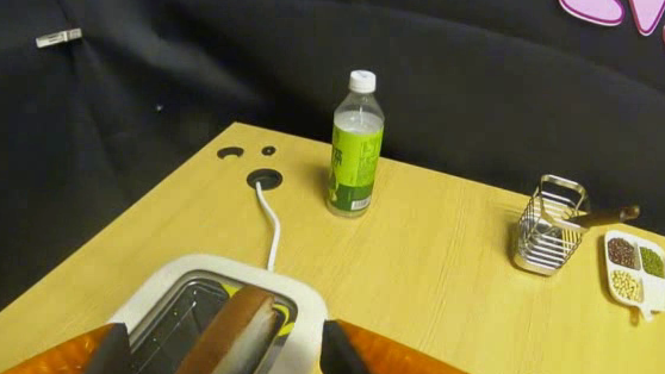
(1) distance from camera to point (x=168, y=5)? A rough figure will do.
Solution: Its depth is about 62 cm.
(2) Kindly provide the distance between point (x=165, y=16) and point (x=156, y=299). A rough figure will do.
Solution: Approximately 66 cm.
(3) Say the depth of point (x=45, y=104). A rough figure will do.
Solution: The depth is 58 cm.
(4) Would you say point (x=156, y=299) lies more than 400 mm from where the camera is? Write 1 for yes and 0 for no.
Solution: 0
